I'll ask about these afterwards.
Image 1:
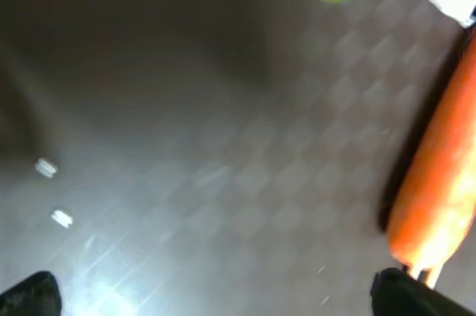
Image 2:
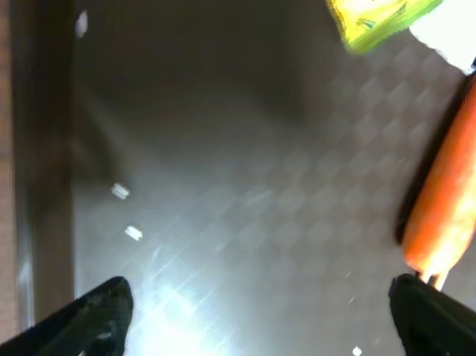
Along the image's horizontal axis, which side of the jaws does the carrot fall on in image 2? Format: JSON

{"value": "right"}

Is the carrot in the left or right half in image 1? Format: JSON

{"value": "right"}

